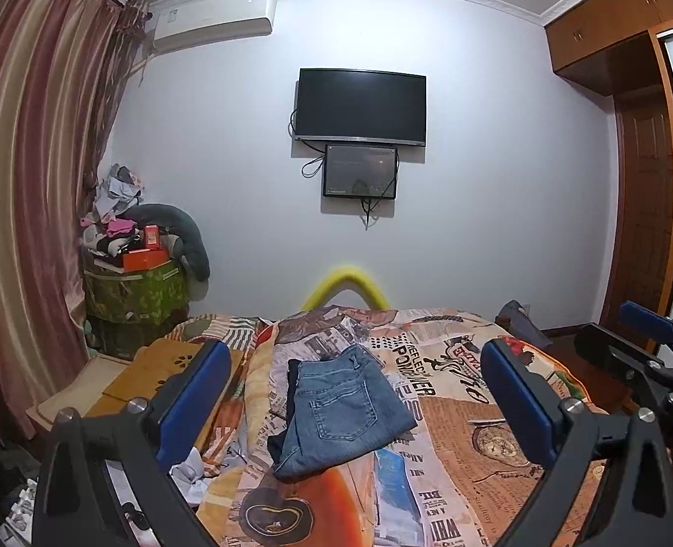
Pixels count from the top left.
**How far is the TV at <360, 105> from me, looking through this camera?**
1.45m.

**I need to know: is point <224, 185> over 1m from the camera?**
Yes.

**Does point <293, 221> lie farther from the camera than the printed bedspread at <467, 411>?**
Yes.

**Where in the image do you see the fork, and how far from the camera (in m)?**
This photo doesn't show any fork.

